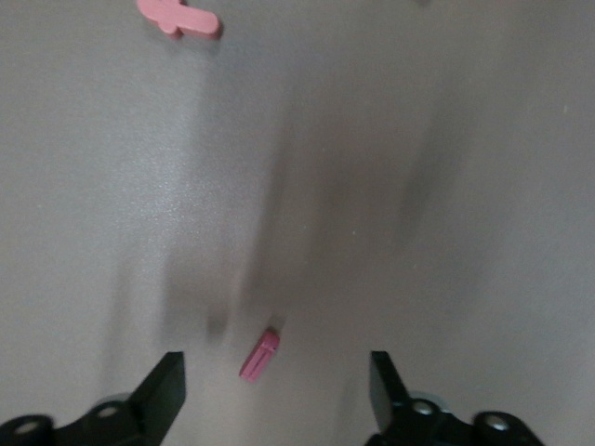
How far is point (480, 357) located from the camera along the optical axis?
20.2 cm

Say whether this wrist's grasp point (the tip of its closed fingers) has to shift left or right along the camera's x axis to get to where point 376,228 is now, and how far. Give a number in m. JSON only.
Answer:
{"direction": "right", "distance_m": 0.049}

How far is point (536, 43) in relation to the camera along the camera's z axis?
17.5 cm

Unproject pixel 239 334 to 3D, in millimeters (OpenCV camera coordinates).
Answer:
(-31, 55, 184)

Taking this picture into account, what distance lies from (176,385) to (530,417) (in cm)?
20.6

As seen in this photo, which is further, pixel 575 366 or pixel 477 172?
pixel 575 366

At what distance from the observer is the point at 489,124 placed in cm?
17.9

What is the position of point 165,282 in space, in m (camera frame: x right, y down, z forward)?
(-0.066, 0.027, 0.175)

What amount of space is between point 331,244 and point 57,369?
14.9cm

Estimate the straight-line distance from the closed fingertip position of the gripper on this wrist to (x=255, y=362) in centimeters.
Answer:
2.2

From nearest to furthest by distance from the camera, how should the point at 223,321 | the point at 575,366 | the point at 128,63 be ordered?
the point at 128,63 < the point at 223,321 < the point at 575,366

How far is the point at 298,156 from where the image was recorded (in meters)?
0.171

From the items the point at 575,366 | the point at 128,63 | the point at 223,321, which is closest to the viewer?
the point at 128,63

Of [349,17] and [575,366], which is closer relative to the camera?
[349,17]

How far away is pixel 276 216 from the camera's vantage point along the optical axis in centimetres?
17.5

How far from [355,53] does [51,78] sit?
134mm

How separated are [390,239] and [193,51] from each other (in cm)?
12.8

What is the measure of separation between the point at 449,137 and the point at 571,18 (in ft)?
0.267

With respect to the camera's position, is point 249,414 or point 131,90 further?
point 249,414

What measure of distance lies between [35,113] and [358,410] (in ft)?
0.708

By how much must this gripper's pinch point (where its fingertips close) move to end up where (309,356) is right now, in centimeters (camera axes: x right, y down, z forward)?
(1.5, 0.6, 2.6)

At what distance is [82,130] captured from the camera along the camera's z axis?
0.159m

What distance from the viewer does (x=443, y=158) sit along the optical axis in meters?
0.180

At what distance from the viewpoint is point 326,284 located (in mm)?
184

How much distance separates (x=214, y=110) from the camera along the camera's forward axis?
0.536 feet

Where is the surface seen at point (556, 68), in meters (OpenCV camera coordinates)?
(0.128, -0.079, 0.178)

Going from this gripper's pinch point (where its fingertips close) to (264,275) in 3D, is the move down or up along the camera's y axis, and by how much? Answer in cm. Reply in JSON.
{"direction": "up", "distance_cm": 3.8}
